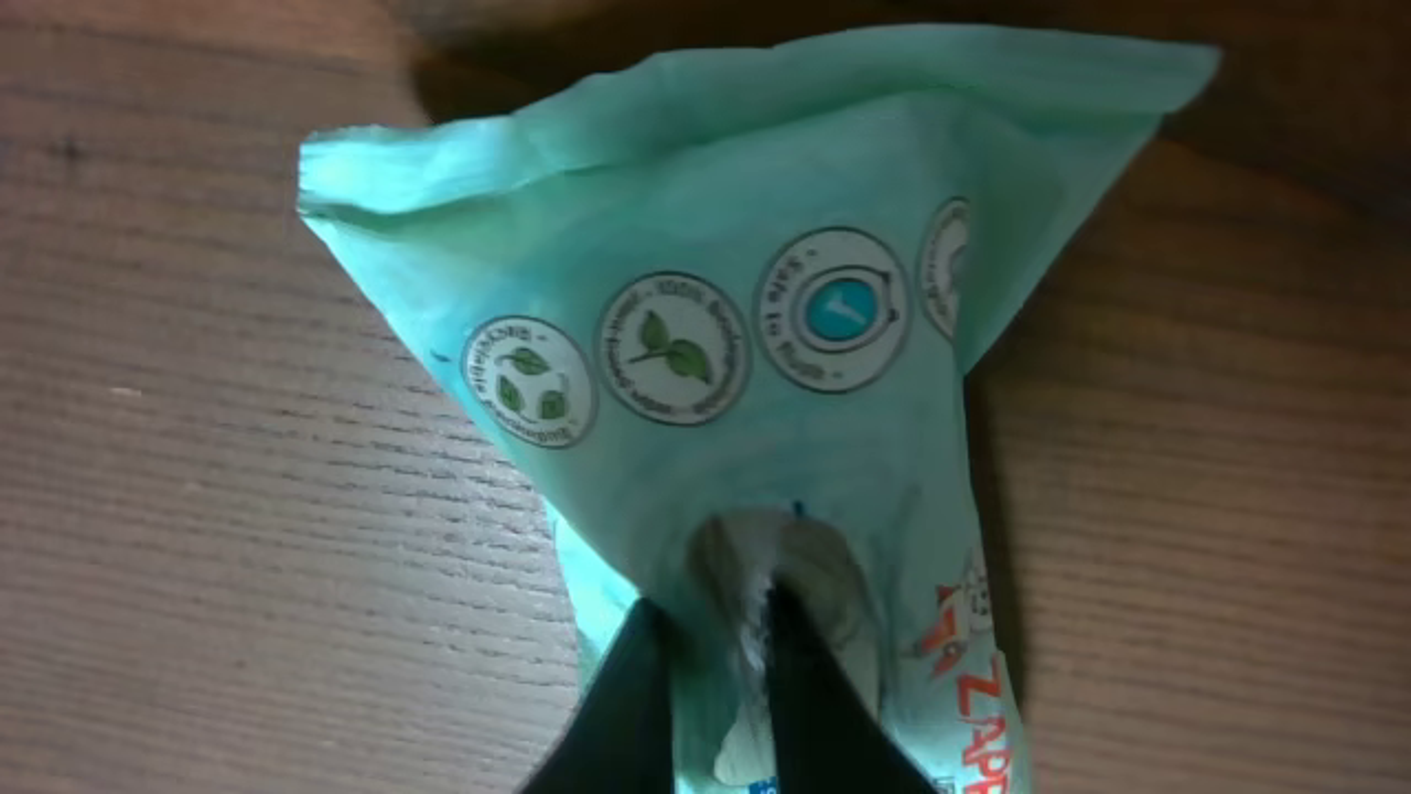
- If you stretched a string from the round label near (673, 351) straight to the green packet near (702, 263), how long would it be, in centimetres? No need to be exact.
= 1
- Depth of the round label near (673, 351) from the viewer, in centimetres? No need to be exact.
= 8
